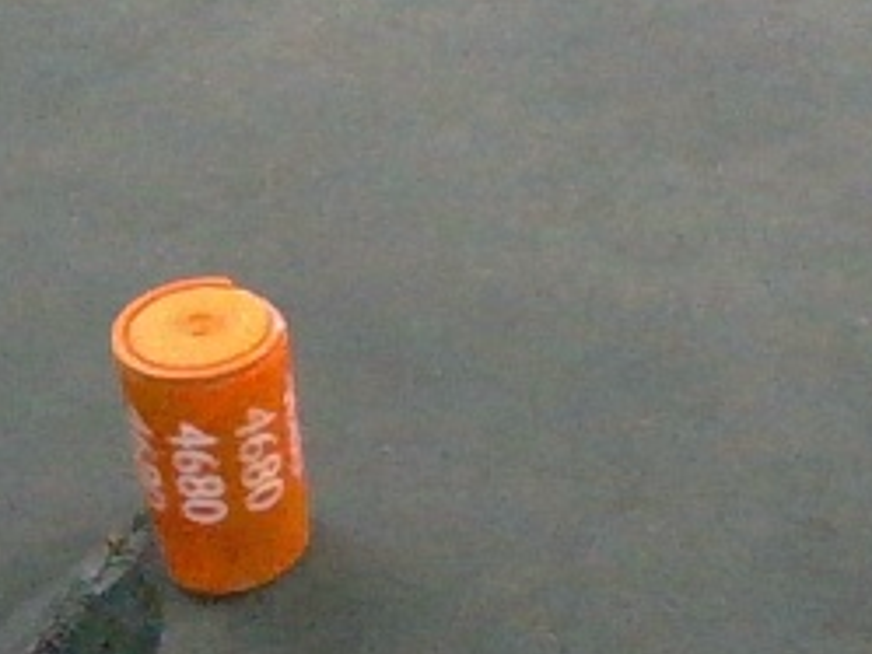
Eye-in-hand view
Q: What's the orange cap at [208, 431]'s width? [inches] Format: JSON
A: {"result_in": 1.7}
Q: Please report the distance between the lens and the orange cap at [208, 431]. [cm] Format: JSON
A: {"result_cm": 36.8}
